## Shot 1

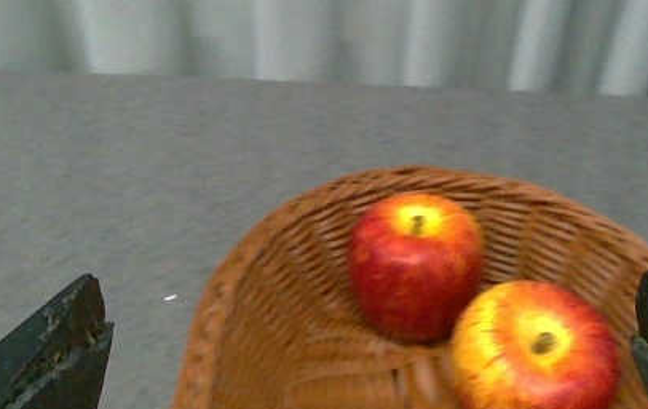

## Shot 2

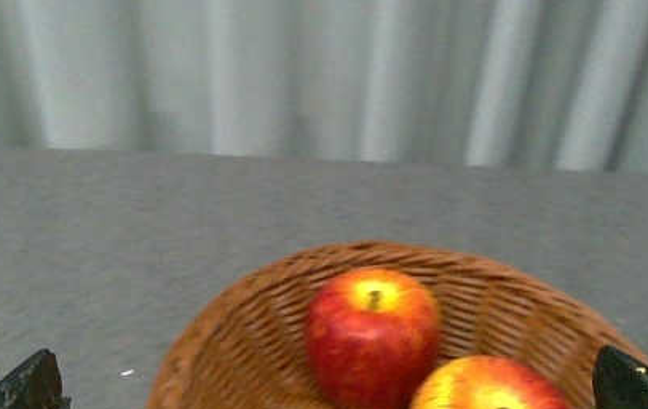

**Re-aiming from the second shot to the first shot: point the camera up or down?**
down

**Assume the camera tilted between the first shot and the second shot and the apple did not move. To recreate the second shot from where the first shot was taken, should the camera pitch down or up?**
up

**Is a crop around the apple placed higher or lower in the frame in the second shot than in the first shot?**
lower

